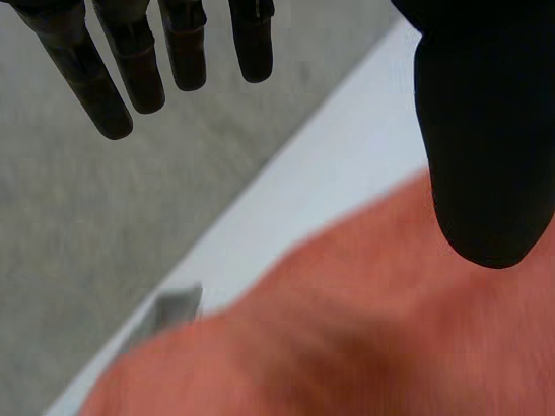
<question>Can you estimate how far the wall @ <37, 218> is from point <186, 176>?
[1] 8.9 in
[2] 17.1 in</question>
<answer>1</answer>
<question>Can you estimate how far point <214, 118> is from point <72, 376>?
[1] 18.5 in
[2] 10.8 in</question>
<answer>1</answer>
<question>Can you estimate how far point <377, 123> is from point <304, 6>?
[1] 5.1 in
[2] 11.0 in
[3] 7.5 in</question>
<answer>2</answer>
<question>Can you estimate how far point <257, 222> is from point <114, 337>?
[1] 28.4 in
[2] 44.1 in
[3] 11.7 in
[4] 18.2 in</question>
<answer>3</answer>
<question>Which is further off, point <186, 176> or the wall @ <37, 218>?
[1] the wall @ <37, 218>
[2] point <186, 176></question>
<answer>2</answer>
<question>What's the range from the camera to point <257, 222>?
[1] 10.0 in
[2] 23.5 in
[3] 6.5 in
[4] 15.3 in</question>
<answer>2</answer>
